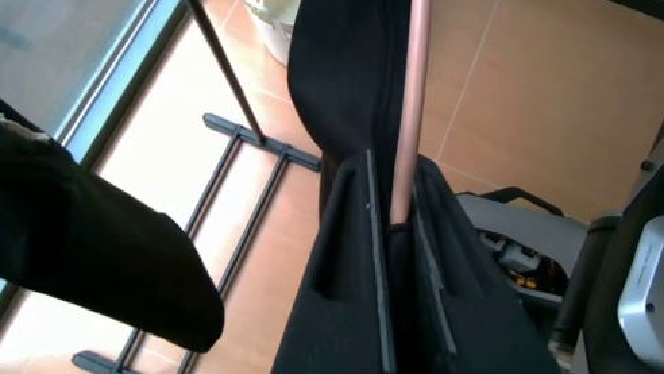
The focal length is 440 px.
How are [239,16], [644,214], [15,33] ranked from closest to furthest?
1. [644,214]
2. [15,33]
3. [239,16]

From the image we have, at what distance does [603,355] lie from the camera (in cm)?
37.2

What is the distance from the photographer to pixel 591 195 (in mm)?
1291

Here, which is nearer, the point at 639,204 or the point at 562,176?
the point at 639,204

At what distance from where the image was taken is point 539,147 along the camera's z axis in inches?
52.55

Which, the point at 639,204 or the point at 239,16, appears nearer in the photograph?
the point at 639,204

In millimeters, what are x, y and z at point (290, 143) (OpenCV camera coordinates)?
(-125, -133, 1355)

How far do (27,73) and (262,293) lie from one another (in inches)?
33.71

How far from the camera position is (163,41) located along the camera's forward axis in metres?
1.437

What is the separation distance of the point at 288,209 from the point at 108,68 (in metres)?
0.714

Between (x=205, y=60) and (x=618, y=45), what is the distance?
1.381 m

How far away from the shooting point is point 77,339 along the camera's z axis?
1239 mm

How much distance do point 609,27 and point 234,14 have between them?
127.7cm

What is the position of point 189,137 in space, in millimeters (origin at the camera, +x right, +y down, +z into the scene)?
(-438, -155, 1373)

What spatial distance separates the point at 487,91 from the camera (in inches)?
54.53

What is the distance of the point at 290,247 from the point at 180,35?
2.612 ft

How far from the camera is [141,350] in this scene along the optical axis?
1217 mm

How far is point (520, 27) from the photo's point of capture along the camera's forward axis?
1.439 metres

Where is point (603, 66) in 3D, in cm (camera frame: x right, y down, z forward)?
(90.6, -40.1, 139.5)

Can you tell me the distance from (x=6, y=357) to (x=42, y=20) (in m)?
0.912

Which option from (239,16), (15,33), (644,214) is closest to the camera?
(644,214)

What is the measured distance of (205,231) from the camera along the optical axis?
4.250ft
